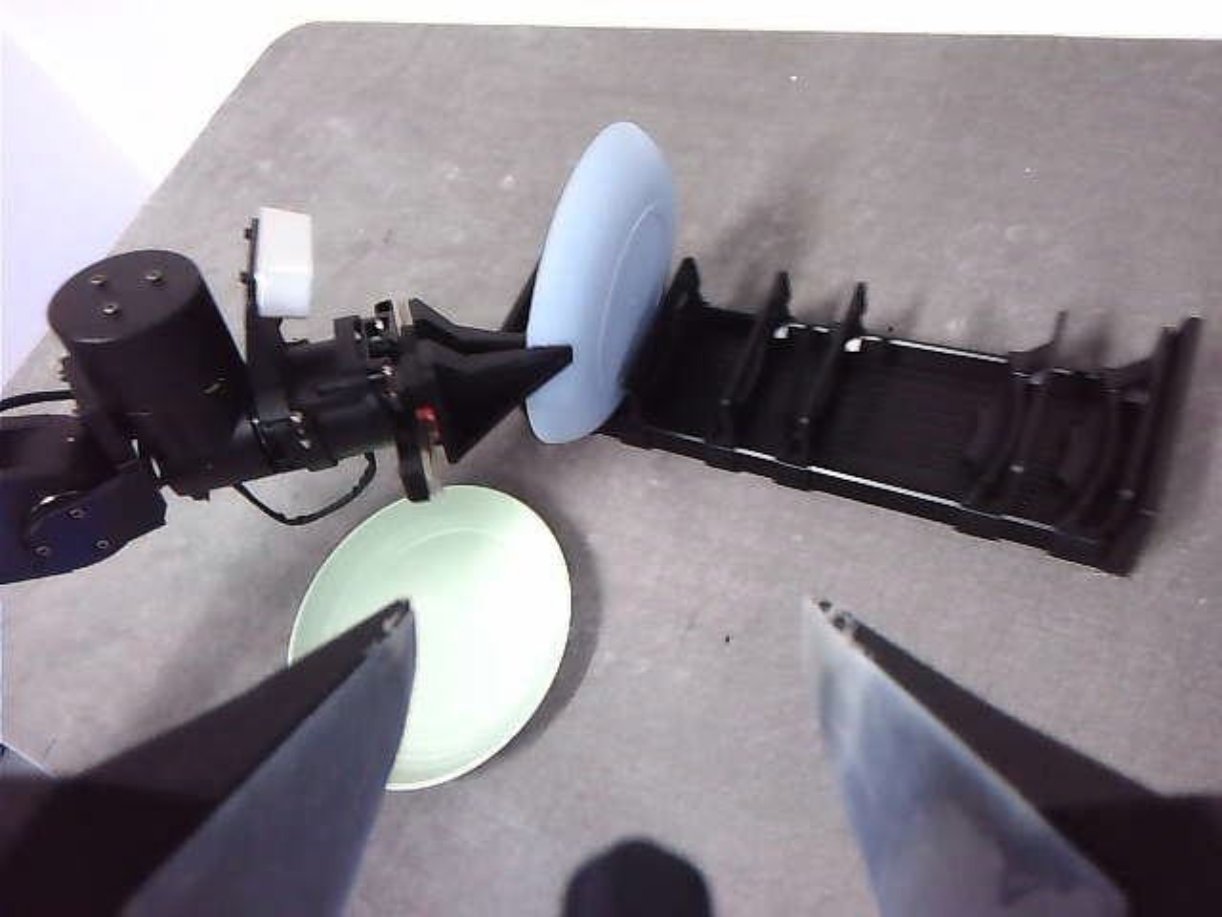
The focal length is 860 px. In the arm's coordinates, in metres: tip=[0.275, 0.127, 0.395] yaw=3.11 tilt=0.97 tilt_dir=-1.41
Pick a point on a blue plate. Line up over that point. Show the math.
Blue plate: at (602, 268)
Where the gripper would land: (819, 899)
Error right in the image ≈ -0.068 m
Error up in the image ≈ 0.292 m
Image right, in the arm's axes = (cos(yaw), sin(yaw)) = (cos(3.11), sin(3.11)) = (-1.000, 0.032)
Image up, in the arm's axes = (-sin(yaw), cos(yaw)) = (-0.032, -1.000)
Move = error right * image right + error up * image up = -0.068 * (-1.000, 0.032) + 0.292 * (-0.032, -1.000) = (0.059, -0.294) m
Goal = tip + move = (0.275, 0.127) + (0.059, -0.294) = (0.334, -0.167) m
Distance to move = sqrt(0.059^2 + (-0.294)^2) = 0.300 m
Lined up already (within 0.02 m)? 0.300 >= 0.02, so no
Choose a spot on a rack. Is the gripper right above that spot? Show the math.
Rack: at (898, 430)
Where the gripper would land: (819, 899)
Error right in the image ≈ 0.082 m
Error up in the image ≈ 0.260 m
Image right, in the arm's axes = (cos(yaw), sin(yaw)) = (cos(3.11), sin(3.11)) = (-1.000, 0.032)
Image up, in the arm's axes = (-sin(yaw), cos(yaw)) = (-0.032, -1.000)
Move = error right * image right + error up * image up = 0.082 * (-1.000, 0.032) + 0.260 * (-0.032, -1.000) = (-0.090, -0.257) m
Goal = tip + move = (0.275, 0.127) + (-0.090, -0.257) = (0.185, -0.130) m
Distance to move = sqrt((-0.090)^2 + (-0.257)^2) = 0.272 m
Lined up (within 0.02 m)? 0.272 >= 0.02, so no
